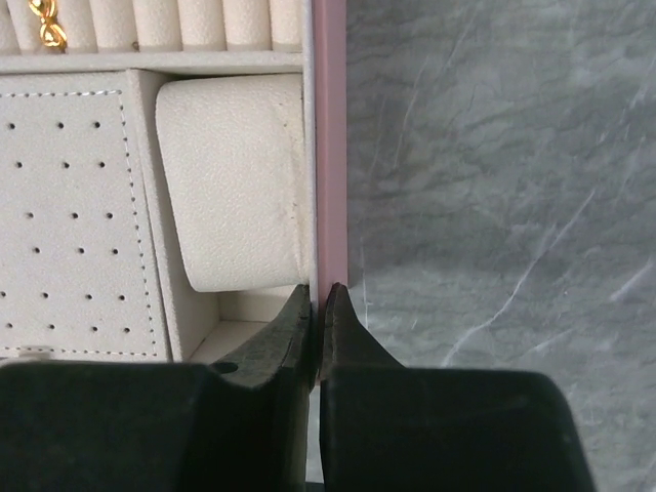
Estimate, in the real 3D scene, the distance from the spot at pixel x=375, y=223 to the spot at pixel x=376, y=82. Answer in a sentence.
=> The segment joining the spot at pixel x=375, y=223 and the spot at pixel x=376, y=82 has a length of 6.5cm.
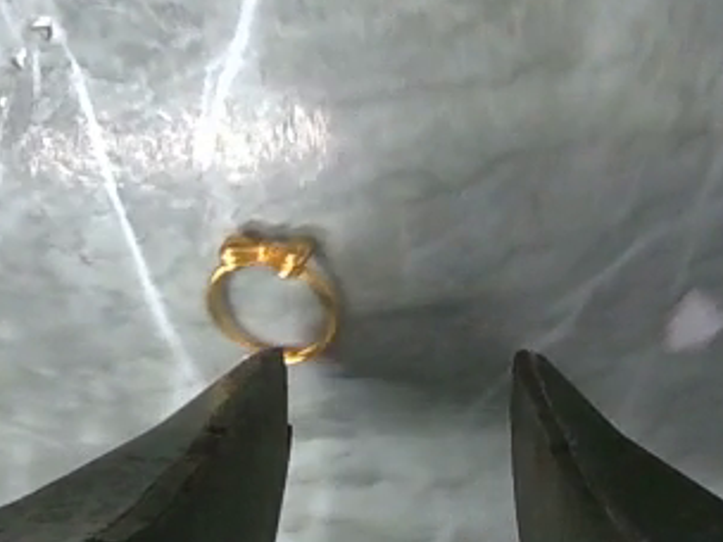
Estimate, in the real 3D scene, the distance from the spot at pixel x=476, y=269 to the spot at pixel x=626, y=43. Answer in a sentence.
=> The segment joining the spot at pixel x=476, y=269 and the spot at pixel x=626, y=43 has a length of 4.2cm.
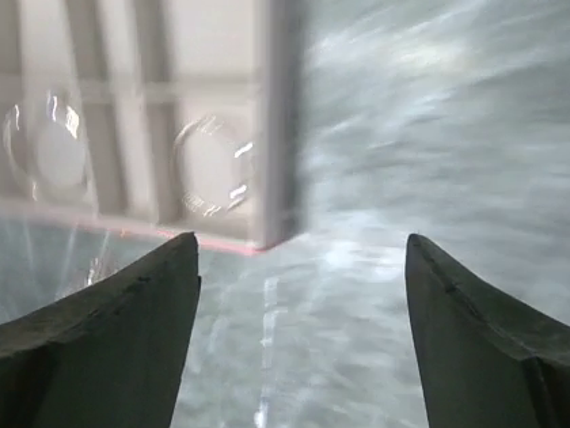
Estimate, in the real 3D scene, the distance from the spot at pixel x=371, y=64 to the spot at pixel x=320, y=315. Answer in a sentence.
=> The segment joining the spot at pixel x=371, y=64 and the spot at pixel x=320, y=315 has a length of 14.7cm.
